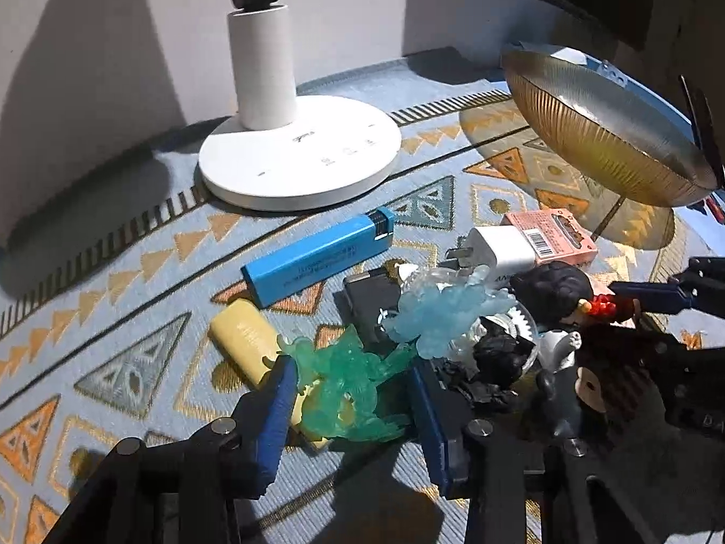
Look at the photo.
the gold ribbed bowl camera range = 16.1 centimeters
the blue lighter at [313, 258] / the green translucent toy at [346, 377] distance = 6.0 centimeters
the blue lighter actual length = 7.9 centimeters
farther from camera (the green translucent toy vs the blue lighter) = The blue lighter
